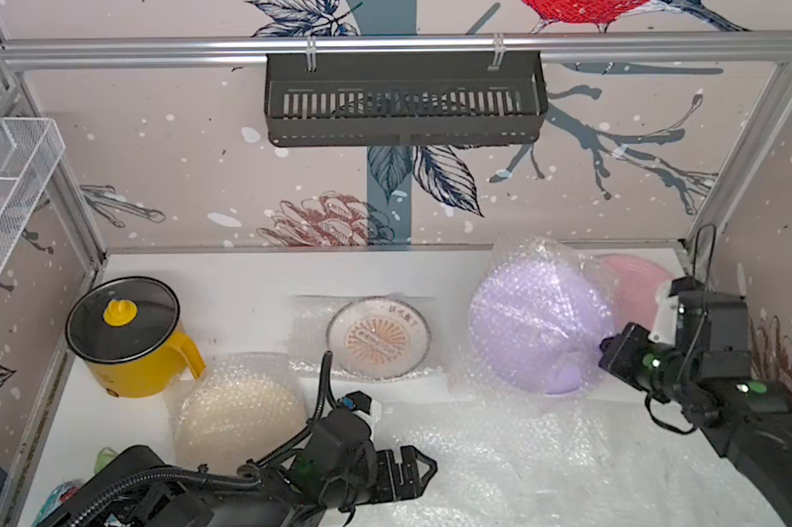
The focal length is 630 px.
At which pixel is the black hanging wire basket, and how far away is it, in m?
(333, 101), 1.082 m
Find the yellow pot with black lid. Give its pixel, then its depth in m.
(124, 328), 0.953 m
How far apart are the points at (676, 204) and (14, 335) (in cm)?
119.7
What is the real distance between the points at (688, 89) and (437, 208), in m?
0.461
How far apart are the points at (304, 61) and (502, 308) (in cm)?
46.0
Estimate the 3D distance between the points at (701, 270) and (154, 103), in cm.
107.0
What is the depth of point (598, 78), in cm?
101.8
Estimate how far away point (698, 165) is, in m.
1.132
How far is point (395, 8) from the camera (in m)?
0.934
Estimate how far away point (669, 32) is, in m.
0.945
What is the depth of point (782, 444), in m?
0.537
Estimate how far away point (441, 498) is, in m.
0.896
